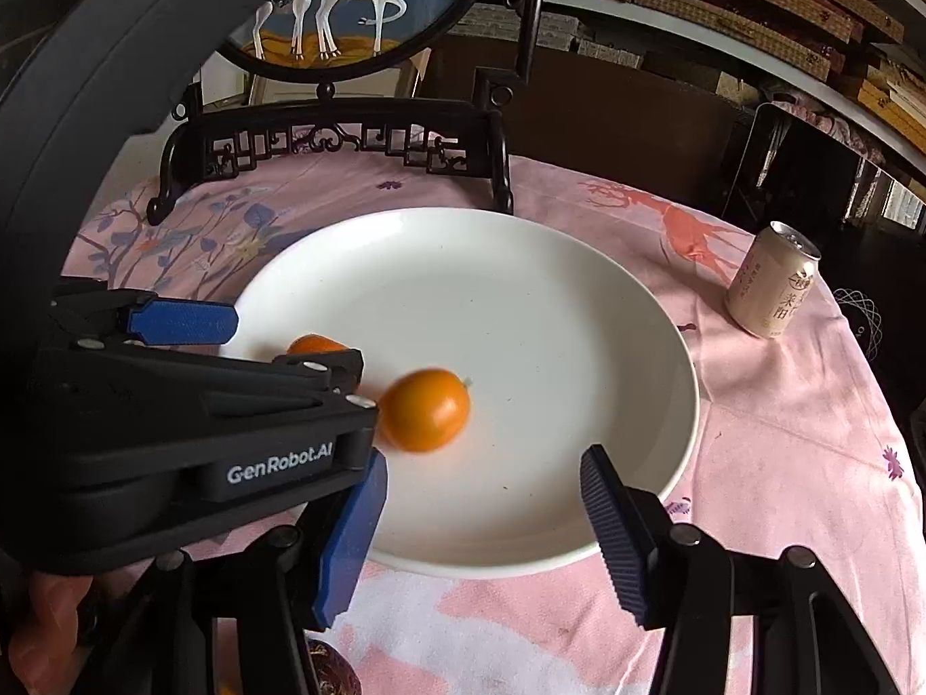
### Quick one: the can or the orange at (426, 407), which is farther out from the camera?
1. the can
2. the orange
1.

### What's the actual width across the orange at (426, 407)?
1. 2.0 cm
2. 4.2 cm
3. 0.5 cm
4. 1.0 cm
2.

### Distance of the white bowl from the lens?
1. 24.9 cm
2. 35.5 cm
1.

